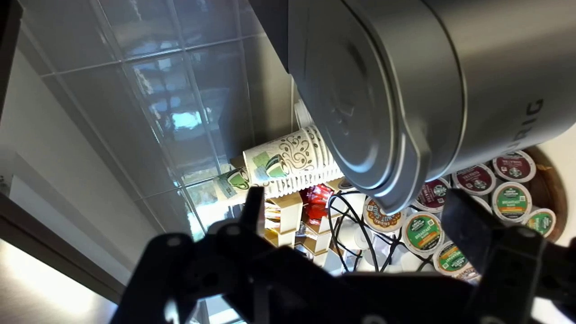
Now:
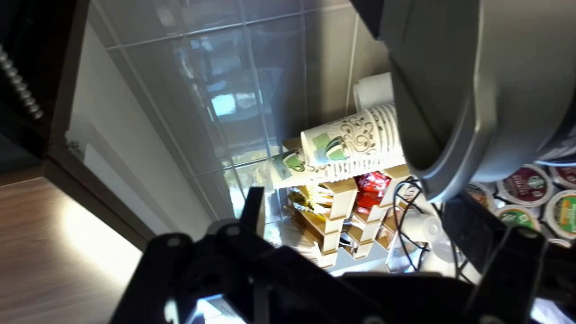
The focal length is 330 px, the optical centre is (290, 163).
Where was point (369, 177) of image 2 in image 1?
[315, 190]
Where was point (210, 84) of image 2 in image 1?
[154, 105]
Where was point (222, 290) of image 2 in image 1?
on the gripper
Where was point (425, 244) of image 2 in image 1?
[359, 251]
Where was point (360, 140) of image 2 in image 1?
[298, 157]
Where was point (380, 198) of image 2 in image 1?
[327, 209]
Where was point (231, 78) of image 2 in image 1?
[175, 99]
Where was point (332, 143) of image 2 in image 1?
[272, 161]
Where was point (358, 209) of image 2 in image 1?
[309, 221]
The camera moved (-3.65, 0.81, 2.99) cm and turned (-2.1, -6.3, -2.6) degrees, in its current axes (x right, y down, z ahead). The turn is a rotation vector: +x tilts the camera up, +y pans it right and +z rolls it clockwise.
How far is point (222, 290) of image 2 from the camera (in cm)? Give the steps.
Match in image 1: it moves with the camera, so can't triangulate
Depth by eye ≈ 11.7 cm
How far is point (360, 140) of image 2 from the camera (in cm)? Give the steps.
Match in image 1: (298, 157)
Lens distortion: small
Without the rotation = (298, 157) rotated by (2.1, 6.3, 2.6) degrees = (335, 146)
Disparity in x = 335 - 360 = -25 px
Pixels from centre = 335 - 290 = 45 px
Depth = (focal length · move right - pixels from centre · move ahead) / disparity = (330 · (-3.65) - 45 · 2.99) / (-25) = (-1204.5 - 134.55) / (-25) = -1339.05 / (-25) = 53.6 cm
